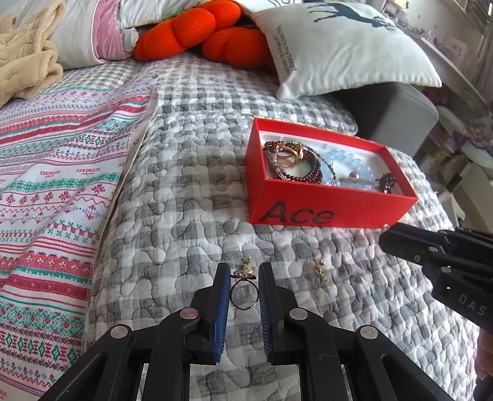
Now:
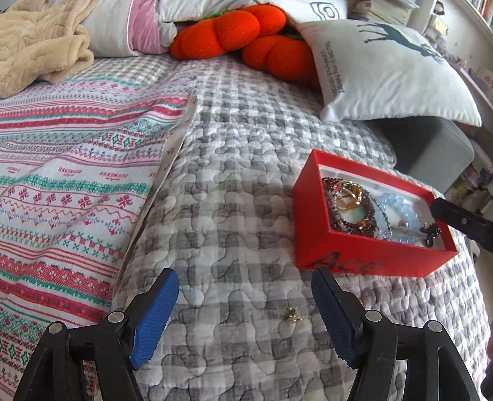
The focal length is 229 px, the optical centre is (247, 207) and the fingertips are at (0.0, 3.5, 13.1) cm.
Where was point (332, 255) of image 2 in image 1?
[278, 206]
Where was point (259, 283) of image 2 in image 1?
[214, 238]
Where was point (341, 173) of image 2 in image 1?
[286, 137]
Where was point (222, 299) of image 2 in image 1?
[182, 254]
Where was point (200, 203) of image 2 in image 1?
[160, 178]
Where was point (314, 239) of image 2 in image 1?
[258, 191]
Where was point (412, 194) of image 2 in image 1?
[363, 150]
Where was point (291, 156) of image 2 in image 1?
[244, 131]
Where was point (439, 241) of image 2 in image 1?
[397, 189]
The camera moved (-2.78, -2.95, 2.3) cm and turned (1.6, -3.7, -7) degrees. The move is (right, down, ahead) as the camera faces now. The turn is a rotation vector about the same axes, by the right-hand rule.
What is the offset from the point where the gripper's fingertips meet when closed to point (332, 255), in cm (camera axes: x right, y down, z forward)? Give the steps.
Match in image 1: (278, 206)
Lens distortion: too large to triangulate
Depth ~ 16.7 cm
Right of the camera ~ 6.6 cm
Down from the camera ~ 3.8 cm
Offset = (right, down, depth) - fingertips = (6.6, 3.8, 16.7) - (0.0, 3.5, 13.1) = (6.6, 0.3, 3.6) cm
If I closed now, would that point be between the fingertips? no
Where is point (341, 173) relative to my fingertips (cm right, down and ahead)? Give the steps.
Match in image 1: (286, 137)
Lens distortion: too large to triangulate
Depth ~ 21.2 cm
Right of the camera ~ 9.4 cm
Down from the camera ~ -3.4 cm
Offset = (right, down, depth) - fingertips = (9.4, -3.4, 21.2) - (0.0, 3.5, 13.1) = (9.4, -6.9, 8.1) cm
If I closed now, would that point be between the fingertips? no
